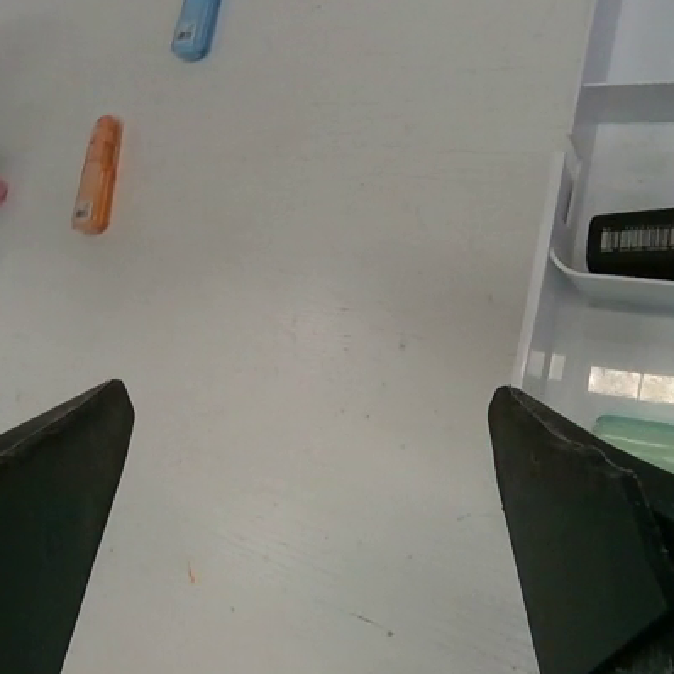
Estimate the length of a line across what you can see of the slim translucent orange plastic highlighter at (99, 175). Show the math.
Real size ≈ 8.5 cm
Edges: (88, 232), (111, 116)
Size in the image = √((111 − 88)² + (232 − 116)²) = 118 px
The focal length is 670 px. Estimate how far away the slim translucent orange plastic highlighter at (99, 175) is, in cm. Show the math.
Distance = focal length × real size ÷ size in the image = 670 × 8.5 ÷ 118 = 48.3 cm
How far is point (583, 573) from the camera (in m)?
0.095
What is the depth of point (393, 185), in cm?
34.5
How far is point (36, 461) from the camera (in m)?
0.104
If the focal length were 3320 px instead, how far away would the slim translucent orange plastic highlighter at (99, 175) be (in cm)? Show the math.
Distance = focal length × real size ÷ size in the image = 3320 × 8.5 ÷ 118 = 239.2 cm
